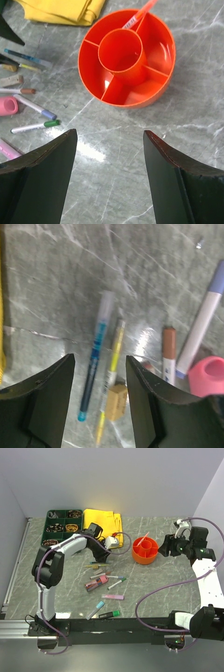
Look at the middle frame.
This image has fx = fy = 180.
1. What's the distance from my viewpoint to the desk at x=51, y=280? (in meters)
0.17
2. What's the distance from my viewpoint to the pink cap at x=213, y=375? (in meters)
0.17
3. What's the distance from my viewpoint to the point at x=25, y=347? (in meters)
0.18
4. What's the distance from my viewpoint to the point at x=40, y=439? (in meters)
0.08
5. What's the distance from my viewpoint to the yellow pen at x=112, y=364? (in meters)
0.19
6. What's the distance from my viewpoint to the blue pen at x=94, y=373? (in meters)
0.19
